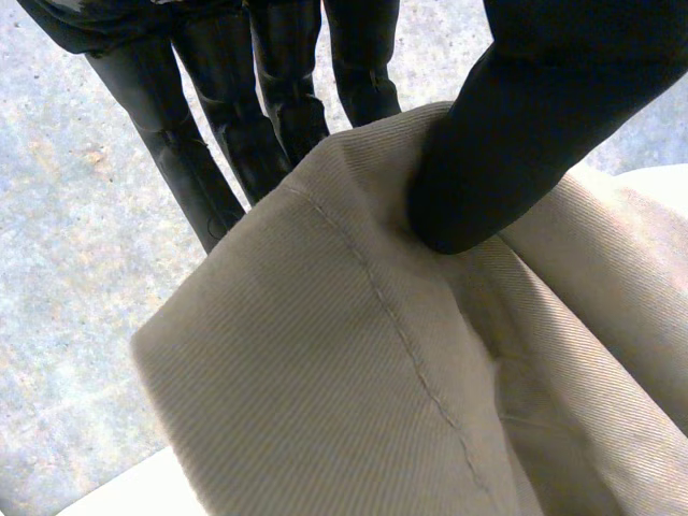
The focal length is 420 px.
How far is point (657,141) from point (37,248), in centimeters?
~118.0 centimeters.
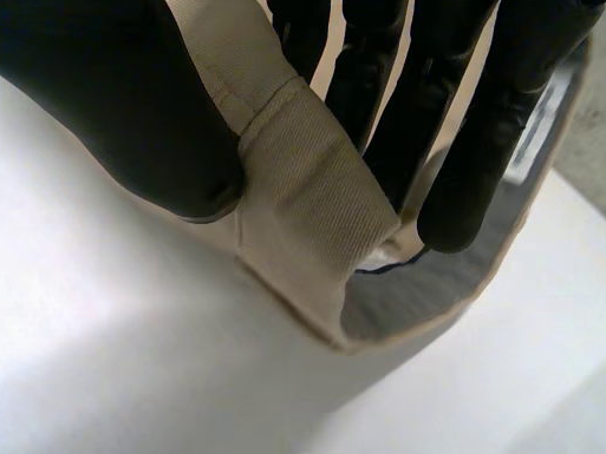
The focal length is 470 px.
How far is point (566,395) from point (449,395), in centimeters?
~10.1 centimeters.
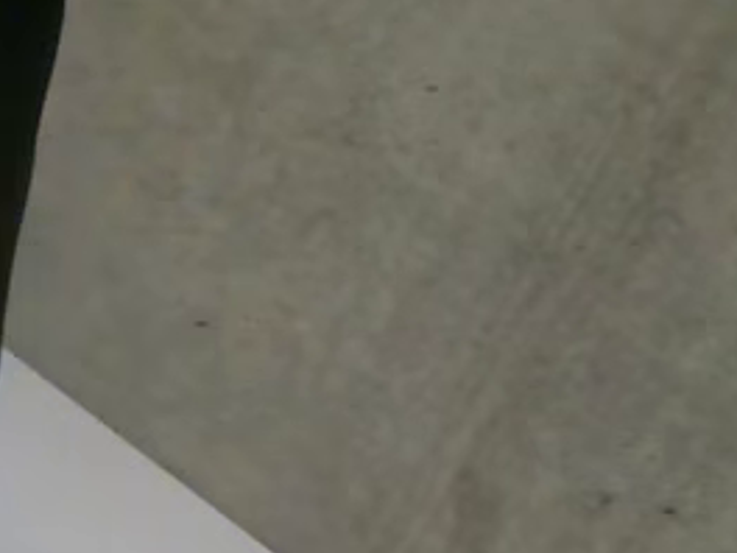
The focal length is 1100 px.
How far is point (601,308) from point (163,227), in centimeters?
~32.8 centimeters.
